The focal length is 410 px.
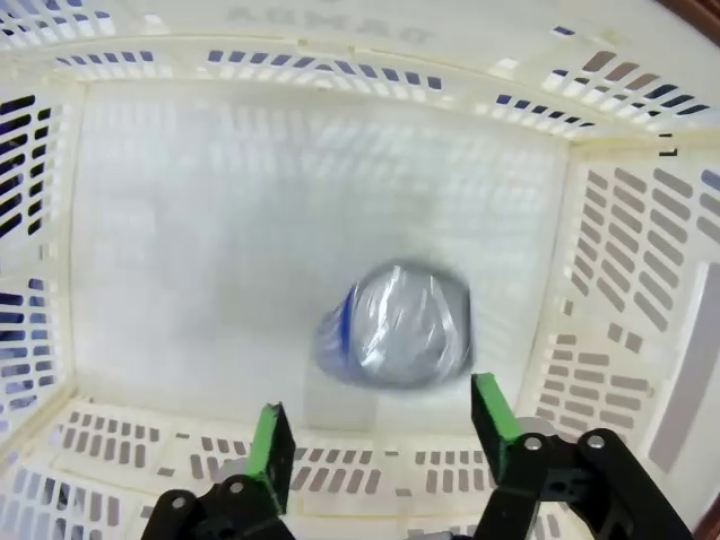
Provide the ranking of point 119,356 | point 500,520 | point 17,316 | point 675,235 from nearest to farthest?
point 500,520 → point 675,235 → point 17,316 → point 119,356

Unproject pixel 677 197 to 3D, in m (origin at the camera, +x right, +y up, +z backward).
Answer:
(0.165, 0.039, -0.166)

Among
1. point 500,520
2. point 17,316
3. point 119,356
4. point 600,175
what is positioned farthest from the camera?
point 119,356

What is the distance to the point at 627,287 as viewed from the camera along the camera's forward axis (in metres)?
0.201

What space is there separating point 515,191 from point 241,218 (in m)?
0.186

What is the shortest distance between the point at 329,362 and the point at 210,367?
3.34 inches

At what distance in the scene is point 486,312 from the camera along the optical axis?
0.283 m

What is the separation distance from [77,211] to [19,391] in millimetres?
131

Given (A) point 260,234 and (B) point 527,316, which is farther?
(B) point 527,316

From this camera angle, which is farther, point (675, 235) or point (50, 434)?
point (50, 434)

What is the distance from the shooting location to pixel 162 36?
14.6cm

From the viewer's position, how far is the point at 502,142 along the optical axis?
0.259 metres

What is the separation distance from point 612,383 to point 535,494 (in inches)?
6.61

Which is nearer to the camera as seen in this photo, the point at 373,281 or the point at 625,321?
the point at 625,321

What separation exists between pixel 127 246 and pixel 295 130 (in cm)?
13.9

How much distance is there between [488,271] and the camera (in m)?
0.277

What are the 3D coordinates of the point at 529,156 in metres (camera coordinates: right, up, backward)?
(0.118, 0.080, -0.262)

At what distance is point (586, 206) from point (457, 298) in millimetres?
111

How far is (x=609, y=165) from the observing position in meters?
0.225

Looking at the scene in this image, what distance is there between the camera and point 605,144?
0.222 metres

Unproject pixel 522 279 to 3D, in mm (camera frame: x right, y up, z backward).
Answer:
(117, -7, -280)

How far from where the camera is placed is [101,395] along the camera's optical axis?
0.872 ft

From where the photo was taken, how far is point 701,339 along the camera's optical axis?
14.3 centimetres
